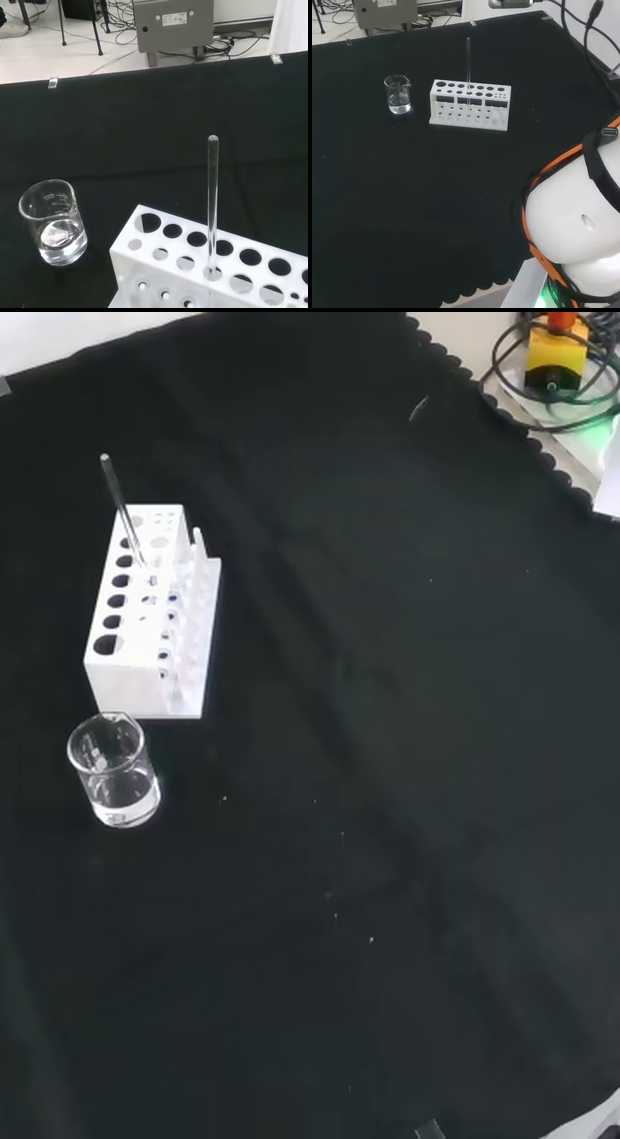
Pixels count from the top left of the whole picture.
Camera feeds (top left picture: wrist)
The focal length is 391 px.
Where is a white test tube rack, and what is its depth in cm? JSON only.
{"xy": [222, 260], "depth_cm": 39.9}
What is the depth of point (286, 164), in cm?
61.8
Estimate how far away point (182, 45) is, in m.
2.272
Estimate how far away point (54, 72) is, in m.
2.478
